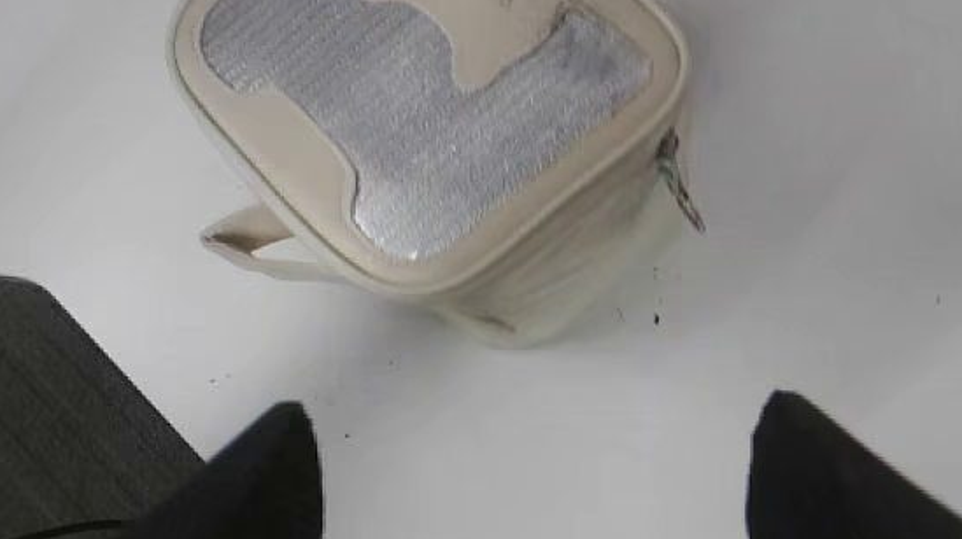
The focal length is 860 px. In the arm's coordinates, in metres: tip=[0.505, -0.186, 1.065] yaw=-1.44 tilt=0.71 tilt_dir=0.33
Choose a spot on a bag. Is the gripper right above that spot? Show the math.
Bag: at (442, 98)
Going straight down, the gripper lands at: (632, 506)
Offset right in the picture ≈ -0.049 m
Offset up in the picture ≈ 0.125 m
Picture right, in the arm's axes = (cos(yaw), sin(yaw)) = (cos(-1.44), sin(-1.44)) = (0.130, -0.991)
Picture up, in the arm's axes = (-sin(yaw), cos(yaw)) = (0.991, 0.130)
Move = offset right · picture right + offset up · picture up = -0.049 · (0.130, -0.991) + 0.125 · (0.991, 0.130) = (0.118, 0.065) m
Goal = tip + move = (0.505, -0.186) + (0.118, 0.065) = (0.623, -0.121) m
Length of the move = √(0.118² + 0.065²) = 0.135 m
Lined up (within 0.02 m)? 0.135 ≥ 0.02, so no
